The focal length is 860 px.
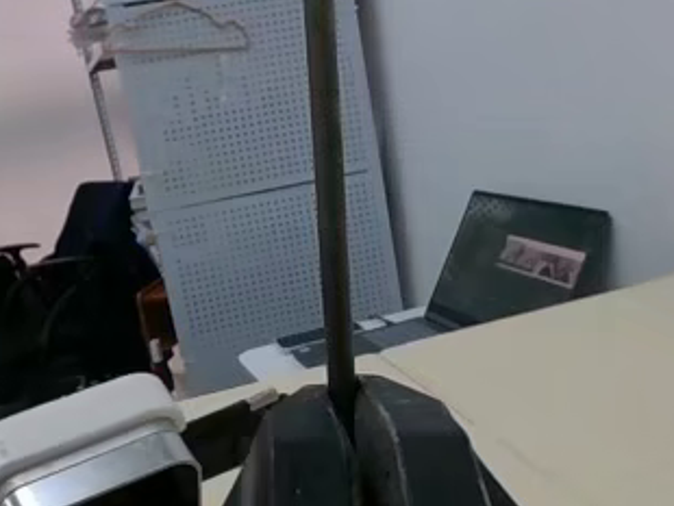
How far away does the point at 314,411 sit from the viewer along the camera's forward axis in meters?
0.084

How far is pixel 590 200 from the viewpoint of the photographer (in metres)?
1.104

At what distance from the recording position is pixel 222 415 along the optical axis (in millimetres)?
201

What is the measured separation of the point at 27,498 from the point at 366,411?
0.345 ft

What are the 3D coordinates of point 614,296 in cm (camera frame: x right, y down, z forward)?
(27.7, 4.6, 88.9)

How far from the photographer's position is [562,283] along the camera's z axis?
1.105 m

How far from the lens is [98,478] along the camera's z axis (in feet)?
0.552

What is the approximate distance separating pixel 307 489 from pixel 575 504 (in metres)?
0.493

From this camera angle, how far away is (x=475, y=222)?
1339 millimetres

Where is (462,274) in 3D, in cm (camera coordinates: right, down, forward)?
(18.8, 3.5, 132.8)

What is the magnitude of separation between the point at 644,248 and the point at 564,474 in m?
0.530

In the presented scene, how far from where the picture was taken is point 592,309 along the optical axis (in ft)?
2.825

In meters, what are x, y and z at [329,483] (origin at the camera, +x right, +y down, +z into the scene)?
(-0.001, 0.020, 0.072)

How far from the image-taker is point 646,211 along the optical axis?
1011mm

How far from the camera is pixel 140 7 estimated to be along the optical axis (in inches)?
58.63
